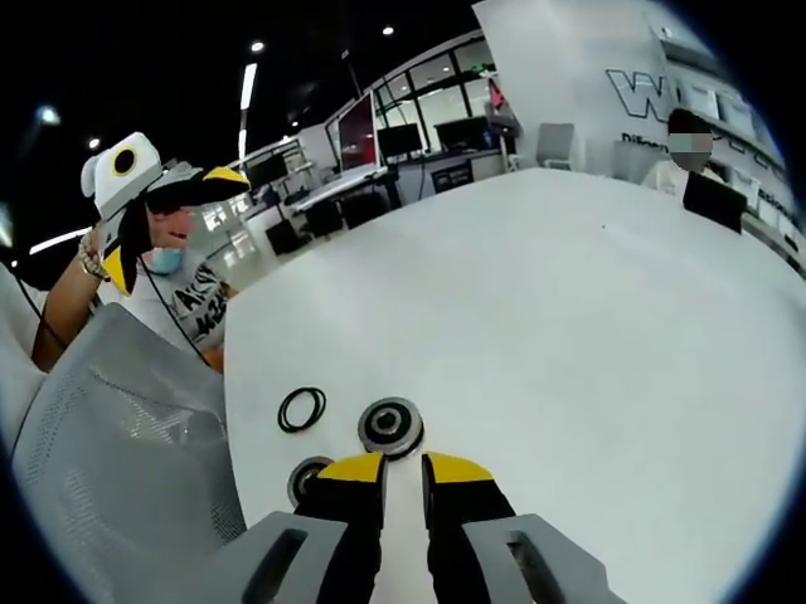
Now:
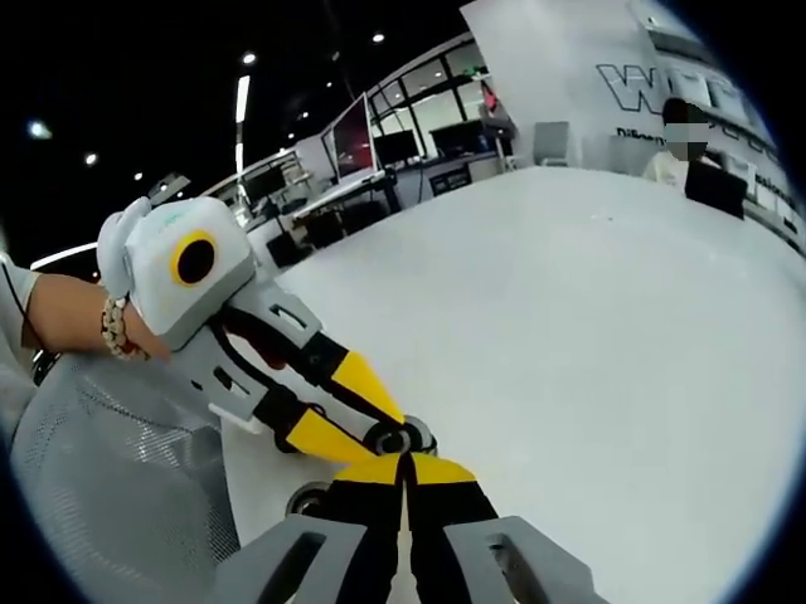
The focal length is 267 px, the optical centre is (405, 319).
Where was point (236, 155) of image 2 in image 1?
[239, 141]
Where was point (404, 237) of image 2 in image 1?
[404, 233]
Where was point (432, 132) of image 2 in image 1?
[437, 126]
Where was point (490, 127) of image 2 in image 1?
[495, 125]
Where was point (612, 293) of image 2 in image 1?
[595, 298]
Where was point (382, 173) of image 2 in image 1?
[384, 169]
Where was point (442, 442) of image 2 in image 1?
[429, 423]
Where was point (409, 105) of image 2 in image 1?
[415, 97]
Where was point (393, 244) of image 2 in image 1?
[393, 240]
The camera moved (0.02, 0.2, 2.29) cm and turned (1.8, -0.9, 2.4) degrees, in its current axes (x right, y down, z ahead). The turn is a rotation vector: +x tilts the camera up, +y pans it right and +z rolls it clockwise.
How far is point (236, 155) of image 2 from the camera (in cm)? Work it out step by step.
Match in image 1: (239, 141)
Lens distortion: too large to triangulate
Depth ≈ 340.5 cm
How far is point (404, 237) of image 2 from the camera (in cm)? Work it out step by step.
Match in image 1: (404, 233)
Lens distortion: small
Without the rotation = (404, 233) rotated by (-1.8, 0.9, -2.4) degrees = (405, 242)
Disparity in y = 242 − 237 = 5 px, too small to triangulate
Depth ≈ 47.3 cm
